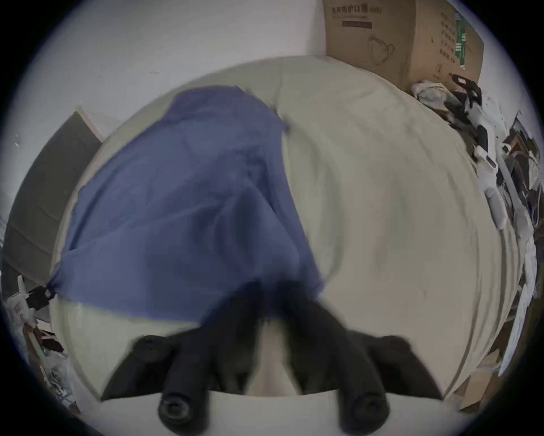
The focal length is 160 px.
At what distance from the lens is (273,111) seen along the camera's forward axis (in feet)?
0.64

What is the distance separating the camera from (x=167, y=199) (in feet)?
0.54

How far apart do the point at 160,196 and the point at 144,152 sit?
11.2 cm

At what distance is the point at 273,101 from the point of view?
0.696ft

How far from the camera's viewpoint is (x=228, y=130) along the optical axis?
0.18 meters

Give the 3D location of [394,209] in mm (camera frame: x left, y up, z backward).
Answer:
(-103, 8, -110)

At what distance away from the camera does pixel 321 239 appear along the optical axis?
11.5cm

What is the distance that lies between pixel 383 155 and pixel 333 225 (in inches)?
4.11

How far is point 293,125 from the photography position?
0.17 metres

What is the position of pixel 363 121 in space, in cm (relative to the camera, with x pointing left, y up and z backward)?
(-12.2, 12.8, -16.6)

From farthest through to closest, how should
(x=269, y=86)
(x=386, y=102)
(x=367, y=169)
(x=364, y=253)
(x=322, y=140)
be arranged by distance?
1. (x=269, y=86)
2. (x=386, y=102)
3. (x=322, y=140)
4. (x=367, y=169)
5. (x=364, y=253)

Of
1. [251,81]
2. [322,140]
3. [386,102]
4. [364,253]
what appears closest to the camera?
[364,253]

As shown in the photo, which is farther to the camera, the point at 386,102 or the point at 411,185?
the point at 386,102

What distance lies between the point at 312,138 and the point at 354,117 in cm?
8.4

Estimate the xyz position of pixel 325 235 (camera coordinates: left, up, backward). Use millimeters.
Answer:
(-40, -12, -115)

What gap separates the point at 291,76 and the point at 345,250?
0.38 meters

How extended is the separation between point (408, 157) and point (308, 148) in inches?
4.78

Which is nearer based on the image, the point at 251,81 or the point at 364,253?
the point at 364,253

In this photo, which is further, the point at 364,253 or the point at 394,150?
the point at 394,150

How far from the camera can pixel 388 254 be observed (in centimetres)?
9.7

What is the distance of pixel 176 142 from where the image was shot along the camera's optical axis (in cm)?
19.1

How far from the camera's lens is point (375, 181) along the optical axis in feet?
0.41
